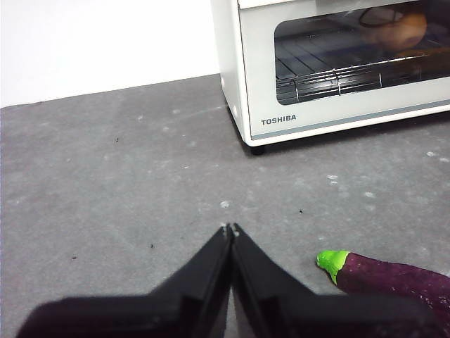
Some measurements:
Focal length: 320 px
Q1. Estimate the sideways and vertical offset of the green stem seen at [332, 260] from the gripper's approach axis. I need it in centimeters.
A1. right: 7.6 and down: 7.7

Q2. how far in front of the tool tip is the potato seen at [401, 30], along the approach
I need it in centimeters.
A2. 26.2

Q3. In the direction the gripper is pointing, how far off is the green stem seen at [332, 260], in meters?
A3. 0.095

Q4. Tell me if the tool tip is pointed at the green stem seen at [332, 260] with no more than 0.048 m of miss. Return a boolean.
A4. false

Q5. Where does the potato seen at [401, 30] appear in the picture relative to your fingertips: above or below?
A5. above

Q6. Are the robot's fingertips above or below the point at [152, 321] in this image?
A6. above

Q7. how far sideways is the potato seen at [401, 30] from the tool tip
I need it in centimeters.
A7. right: 17.8

